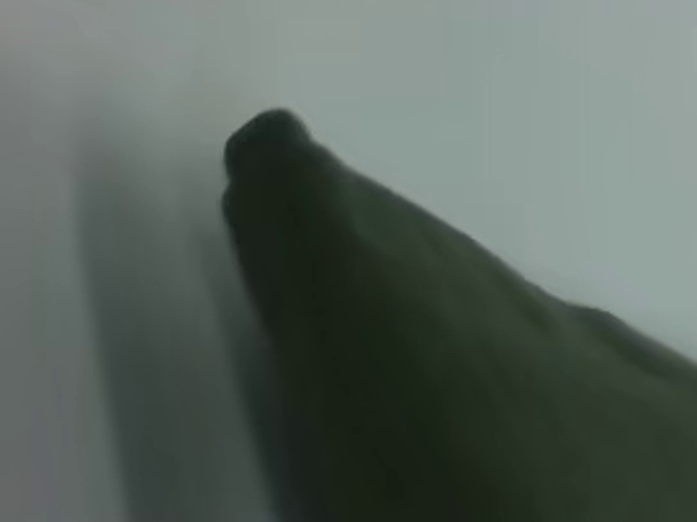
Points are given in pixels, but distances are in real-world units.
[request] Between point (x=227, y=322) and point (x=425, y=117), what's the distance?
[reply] 80 millimeters or so.
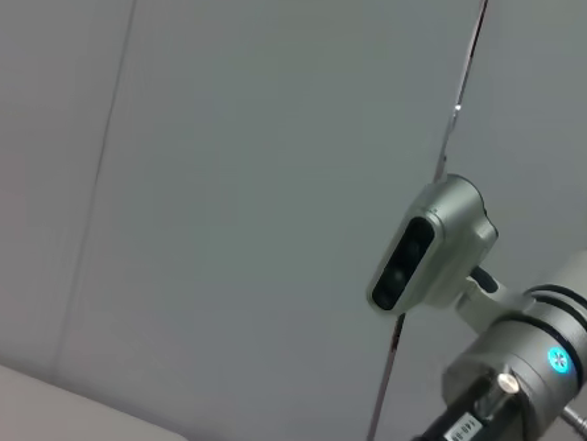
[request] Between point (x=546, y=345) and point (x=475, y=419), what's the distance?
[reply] 76 millimeters or so.
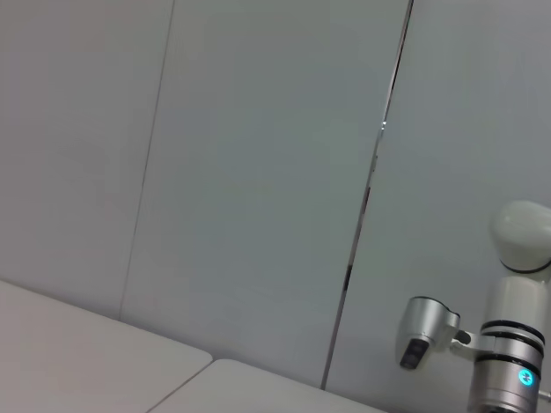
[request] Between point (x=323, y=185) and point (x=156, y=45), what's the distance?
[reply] 365 millimeters or so.
